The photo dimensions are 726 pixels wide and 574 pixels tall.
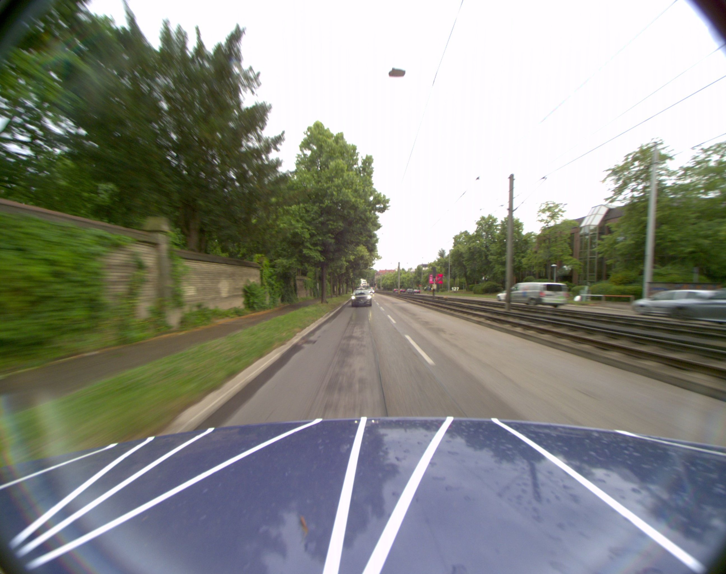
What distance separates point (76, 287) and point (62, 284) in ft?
0.61

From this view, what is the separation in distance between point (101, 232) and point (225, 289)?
5.50 meters

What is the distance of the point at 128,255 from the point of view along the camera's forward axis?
21.4 feet

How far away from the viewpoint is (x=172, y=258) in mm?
7742

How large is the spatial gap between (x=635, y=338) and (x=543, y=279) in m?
40.5

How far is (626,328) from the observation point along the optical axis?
10.0 m

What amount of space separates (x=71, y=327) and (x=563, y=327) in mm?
14334

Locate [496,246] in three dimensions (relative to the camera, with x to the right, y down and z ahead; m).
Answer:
(23.15, -7.65, 44.82)

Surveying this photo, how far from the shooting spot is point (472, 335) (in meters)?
8.73

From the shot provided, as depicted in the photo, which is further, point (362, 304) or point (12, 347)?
point (362, 304)

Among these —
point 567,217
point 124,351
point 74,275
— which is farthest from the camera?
point 567,217

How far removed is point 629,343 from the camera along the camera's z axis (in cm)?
721

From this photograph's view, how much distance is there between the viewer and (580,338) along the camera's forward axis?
8.20m

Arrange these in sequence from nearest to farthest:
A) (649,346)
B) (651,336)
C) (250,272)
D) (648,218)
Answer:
(649,346)
(651,336)
(250,272)
(648,218)

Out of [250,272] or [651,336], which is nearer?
[651,336]

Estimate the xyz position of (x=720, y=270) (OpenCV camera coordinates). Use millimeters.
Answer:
(32682, -1819, 23377)

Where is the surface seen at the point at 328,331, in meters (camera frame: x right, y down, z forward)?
(-1.39, 1.60, 9.79)

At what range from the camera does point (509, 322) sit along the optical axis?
11.7 meters

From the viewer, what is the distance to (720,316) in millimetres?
8741

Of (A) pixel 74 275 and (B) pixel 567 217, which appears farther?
(B) pixel 567 217

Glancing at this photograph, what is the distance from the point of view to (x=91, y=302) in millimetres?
5299

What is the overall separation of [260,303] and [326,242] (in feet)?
19.1

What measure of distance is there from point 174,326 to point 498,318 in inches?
530
